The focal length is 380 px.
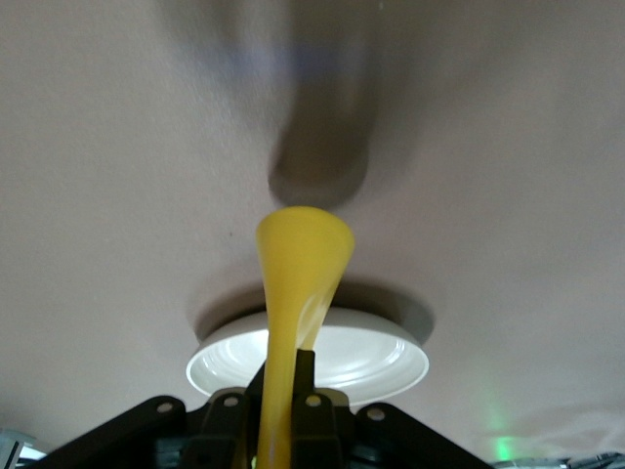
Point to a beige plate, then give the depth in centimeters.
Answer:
(352, 357), 33.9 centimeters

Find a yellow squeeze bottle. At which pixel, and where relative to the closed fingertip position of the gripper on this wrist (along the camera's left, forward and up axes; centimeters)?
(298, 265), offset (-0.4, -1.8, 4.8)

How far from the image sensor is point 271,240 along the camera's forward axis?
155 millimetres

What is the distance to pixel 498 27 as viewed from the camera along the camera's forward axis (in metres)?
0.128

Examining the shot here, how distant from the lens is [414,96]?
5.81 inches

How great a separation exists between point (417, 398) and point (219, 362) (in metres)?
0.264

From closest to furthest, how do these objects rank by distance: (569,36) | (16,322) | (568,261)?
(569,36)
(568,261)
(16,322)

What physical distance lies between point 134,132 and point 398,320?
0.228 meters

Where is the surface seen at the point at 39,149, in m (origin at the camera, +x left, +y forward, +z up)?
(0.119, 0.162, 0.037)

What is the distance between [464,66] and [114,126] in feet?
0.458

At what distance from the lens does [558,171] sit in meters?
0.181

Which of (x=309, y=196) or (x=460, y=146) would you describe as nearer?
(x=460, y=146)

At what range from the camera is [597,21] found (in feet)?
0.421

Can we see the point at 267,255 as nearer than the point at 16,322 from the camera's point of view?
Yes

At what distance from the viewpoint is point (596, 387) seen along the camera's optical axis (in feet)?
1.483

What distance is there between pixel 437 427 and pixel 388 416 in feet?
1.879

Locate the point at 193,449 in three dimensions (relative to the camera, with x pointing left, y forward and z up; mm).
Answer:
(29, 89, -51)

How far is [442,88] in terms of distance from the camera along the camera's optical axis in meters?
0.145

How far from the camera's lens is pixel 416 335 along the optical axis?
0.322 metres
